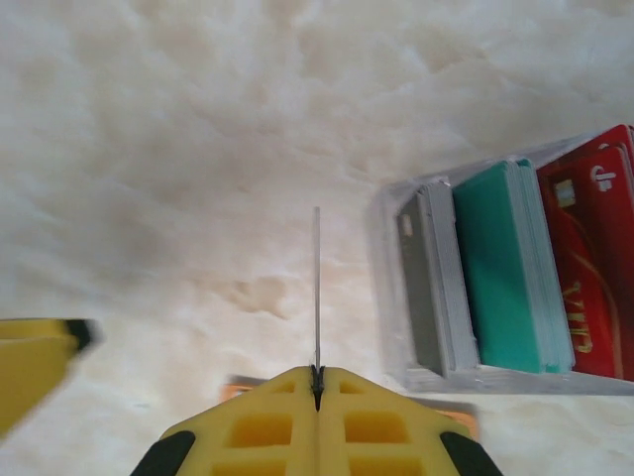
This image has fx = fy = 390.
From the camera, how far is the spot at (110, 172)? 33.0 centimetres
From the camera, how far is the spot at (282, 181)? 27.3 centimetres
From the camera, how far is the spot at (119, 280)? 31.2 centimetres
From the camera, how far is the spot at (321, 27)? 27.6 centimetres
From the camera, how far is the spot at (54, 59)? 37.2 centimetres
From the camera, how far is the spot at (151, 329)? 29.6 centimetres
